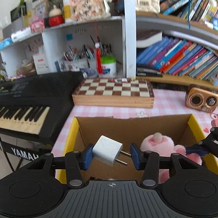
Distance to the black keyboard at column 20, row 100 exceeds distance to the toy at column 159, row 145 by how much? 30.4 centimetres
From the camera, how far is the small bronze radio at column 202, row 99? 36.5 centimetres
what depth is the white charger plug at column 107, row 152 at 13.0 centimetres
If I'm looking through this camera, how far away is the folded chessboard at column 114, row 91? 43.8 centimetres
distance camera the bookshelf at column 188, row 55 48.5 centimetres
Please report how much more distance separates the camera from the desk at column 168, row 104 than from the open cardboard box at column 134, row 124. 20.5 centimetres
